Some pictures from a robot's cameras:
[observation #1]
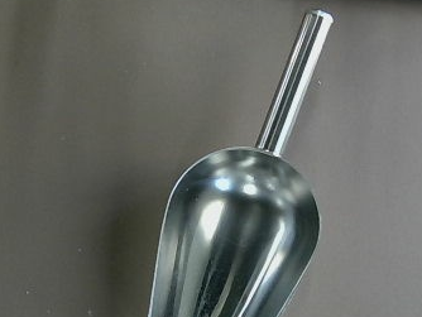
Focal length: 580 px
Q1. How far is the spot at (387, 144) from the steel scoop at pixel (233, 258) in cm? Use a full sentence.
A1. The estimated distance from the steel scoop at pixel (233, 258) to the spot at (387, 144) is 13.8 cm.

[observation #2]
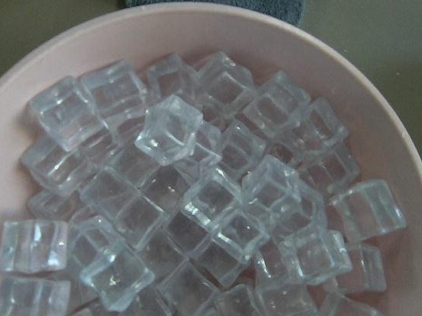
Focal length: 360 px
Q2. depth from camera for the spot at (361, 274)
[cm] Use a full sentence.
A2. Along the camera's viewing axis, the spot at (361, 274) is 16.4 cm out.

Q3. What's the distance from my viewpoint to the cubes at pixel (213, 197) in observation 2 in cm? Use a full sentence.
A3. The camera is separated from the cubes at pixel (213, 197) in observation 2 by 17.5 cm.

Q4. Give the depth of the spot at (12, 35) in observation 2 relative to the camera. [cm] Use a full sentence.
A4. The spot at (12, 35) in observation 2 is at a depth of 22.4 cm.

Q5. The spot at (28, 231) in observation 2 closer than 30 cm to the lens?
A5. Yes

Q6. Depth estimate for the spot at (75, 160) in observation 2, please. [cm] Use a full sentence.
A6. Relative to the camera, the spot at (75, 160) in observation 2 sits at a depth of 16.2 cm.

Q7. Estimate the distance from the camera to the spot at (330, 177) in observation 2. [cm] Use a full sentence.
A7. The distance between the lens and the spot at (330, 177) in observation 2 is 17.5 cm.

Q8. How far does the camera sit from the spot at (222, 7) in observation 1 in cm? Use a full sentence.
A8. Measured from the camera, the spot at (222, 7) in observation 1 is 42.8 cm away.

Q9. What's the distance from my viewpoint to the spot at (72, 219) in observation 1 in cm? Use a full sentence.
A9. The estimated depth of the spot at (72, 219) in observation 1 from the camera is 39.9 cm.

